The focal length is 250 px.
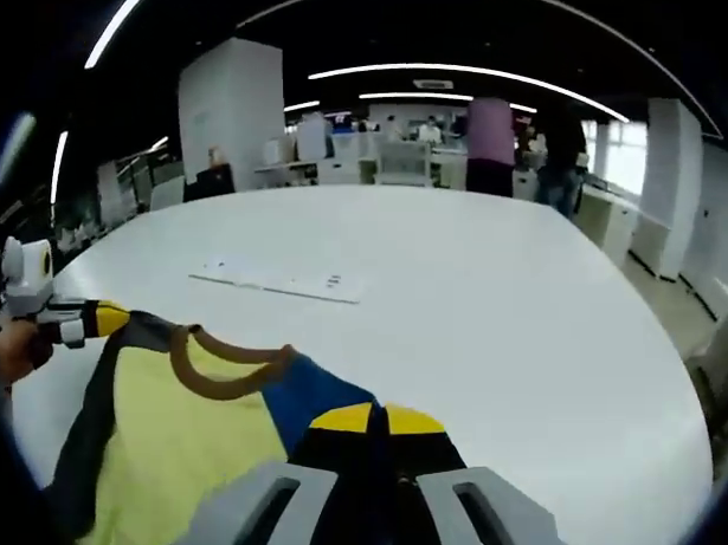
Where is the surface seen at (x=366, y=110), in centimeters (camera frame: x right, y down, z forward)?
(2.4, -401.2, 527.2)

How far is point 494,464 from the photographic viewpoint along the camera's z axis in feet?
0.34

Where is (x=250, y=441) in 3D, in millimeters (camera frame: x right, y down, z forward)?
(-74, 106, 122)

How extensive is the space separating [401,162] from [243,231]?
1747 millimetres

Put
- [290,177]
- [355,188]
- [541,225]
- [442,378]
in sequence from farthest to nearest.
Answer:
[290,177], [355,188], [541,225], [442,378]

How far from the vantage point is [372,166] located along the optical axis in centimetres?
209.4

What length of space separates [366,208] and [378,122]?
6.03 m

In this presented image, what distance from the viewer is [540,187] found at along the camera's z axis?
5.051 ft

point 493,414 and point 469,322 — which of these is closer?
point 493,414

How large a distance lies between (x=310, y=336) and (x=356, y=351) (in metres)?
0.05

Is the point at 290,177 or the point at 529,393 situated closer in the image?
the point at 529,393

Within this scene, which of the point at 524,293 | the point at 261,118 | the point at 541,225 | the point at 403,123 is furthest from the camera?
the point at 403,123

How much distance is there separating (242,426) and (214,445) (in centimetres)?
2.6

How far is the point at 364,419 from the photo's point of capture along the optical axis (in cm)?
8.7

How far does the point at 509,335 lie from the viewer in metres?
0.20

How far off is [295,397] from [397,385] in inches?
2.86

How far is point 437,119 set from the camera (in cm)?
501.0

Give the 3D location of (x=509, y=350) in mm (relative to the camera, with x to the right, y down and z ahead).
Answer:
(125, 66, 183)

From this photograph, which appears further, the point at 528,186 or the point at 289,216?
the point at 528,186

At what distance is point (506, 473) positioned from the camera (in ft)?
0.31

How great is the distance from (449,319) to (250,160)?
9.657 ft

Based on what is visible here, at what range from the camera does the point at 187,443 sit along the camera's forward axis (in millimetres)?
112

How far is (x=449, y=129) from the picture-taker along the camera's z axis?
16.388ft
